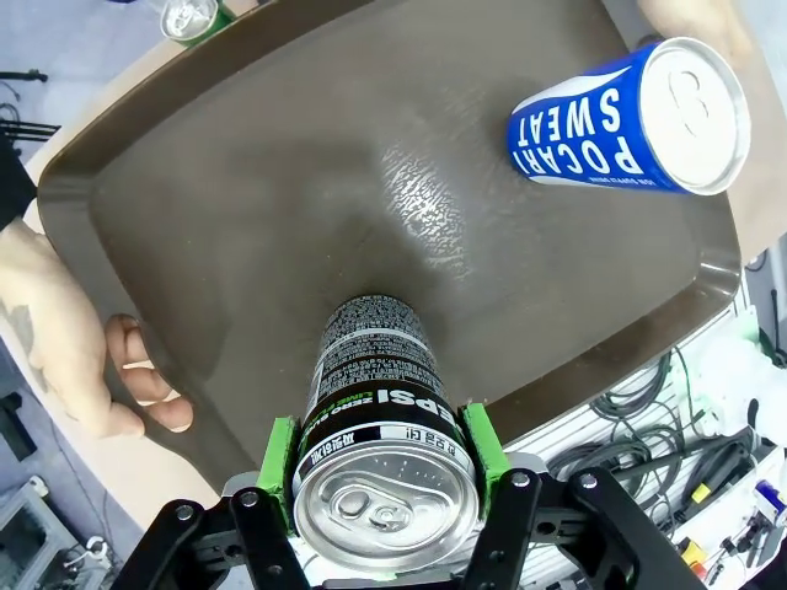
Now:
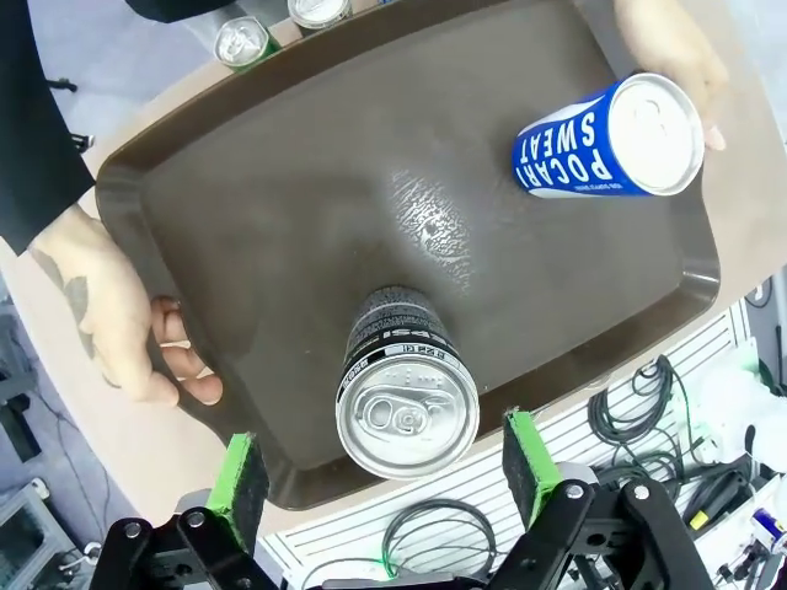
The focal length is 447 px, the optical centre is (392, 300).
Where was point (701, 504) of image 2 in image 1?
[703, 477]
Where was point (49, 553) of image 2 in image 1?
[53, 551]
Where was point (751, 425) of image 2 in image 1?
[755, 399]
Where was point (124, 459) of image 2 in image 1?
[108, 461]
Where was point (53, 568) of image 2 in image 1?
[58, 565]
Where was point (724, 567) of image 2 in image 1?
[728, 540]
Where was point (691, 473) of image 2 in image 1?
[692, 447]
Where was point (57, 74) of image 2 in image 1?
[27, 65]
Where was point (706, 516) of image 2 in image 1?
[708, 489]
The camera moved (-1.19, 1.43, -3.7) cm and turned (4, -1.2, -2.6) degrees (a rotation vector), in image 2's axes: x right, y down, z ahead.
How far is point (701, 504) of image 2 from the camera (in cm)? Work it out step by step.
In image 1: (703, 477)
Lens distortion: too large to triangulate
Estimated depth ≈ 75.0 cm
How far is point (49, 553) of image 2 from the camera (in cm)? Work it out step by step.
In image 1: (53, 551)
Lens distortion: too large to triangulate
Estimated depth ≈ 145.4 cm
